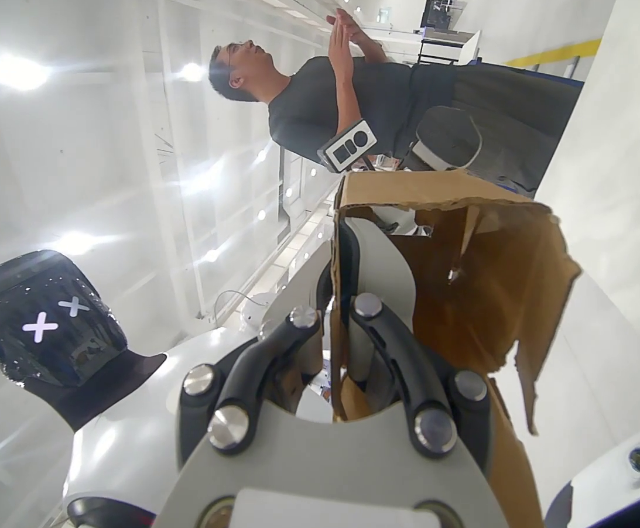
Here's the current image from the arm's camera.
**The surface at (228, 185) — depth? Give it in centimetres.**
468.6 centimetres

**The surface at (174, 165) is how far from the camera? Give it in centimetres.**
379.6 centimetres

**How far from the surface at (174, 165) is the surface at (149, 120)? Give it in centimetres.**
63.7 centimetres

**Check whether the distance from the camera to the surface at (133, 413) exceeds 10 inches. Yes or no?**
yes

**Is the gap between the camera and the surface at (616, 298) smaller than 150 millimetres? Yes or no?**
no

